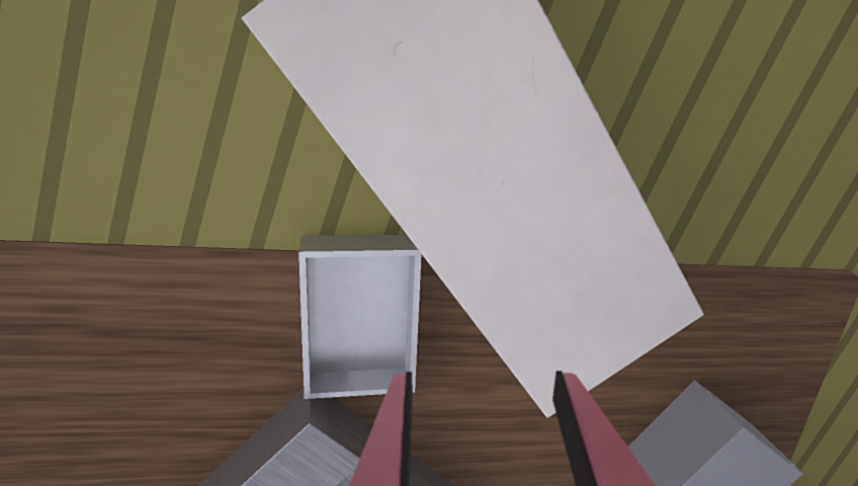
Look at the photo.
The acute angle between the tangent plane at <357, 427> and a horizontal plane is 90 degrees.
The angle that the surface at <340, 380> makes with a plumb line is 0 degrees.
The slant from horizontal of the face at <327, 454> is 0 degrees.
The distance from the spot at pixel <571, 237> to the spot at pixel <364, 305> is 13.6cm.
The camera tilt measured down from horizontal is 67 degrees.
